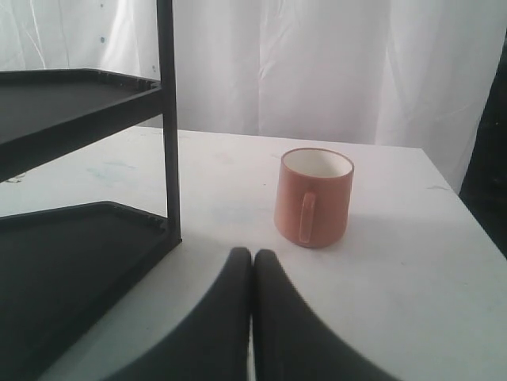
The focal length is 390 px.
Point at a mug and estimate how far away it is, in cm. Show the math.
Position in the image: (299, 222)
Edge pixels: (306, 246), (319, 148)
Apparent size = sqrt((319 - 306)^2 + (246 - 148)^2) = 99 px
True size ≈ 11.8 cm
Distance from the camera = focal length * true size / apparent size = 390 * 11.8 / 99 = 46.5 cm
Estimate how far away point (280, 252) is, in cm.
43.2
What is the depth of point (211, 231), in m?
0.462
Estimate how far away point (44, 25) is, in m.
0.807
